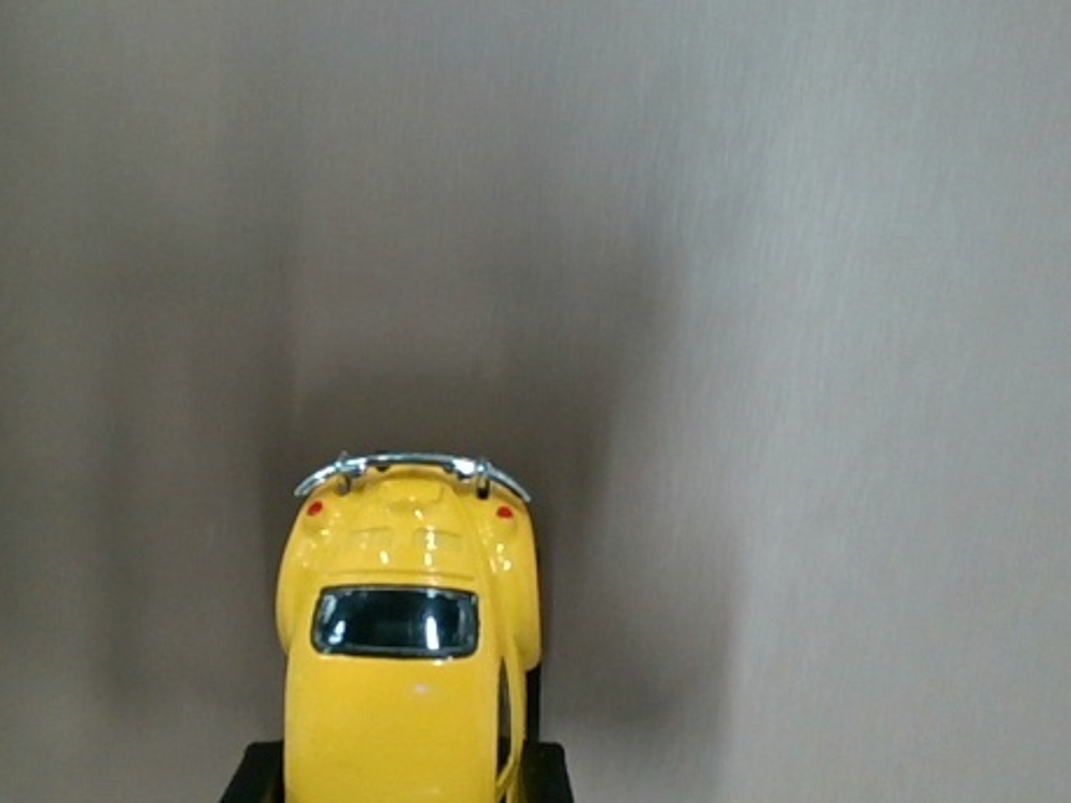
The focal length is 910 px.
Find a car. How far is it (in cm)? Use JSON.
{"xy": [409, 594], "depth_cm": 14.1}
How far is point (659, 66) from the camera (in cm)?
15.1
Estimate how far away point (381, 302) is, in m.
0.163
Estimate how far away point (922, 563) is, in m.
0.162
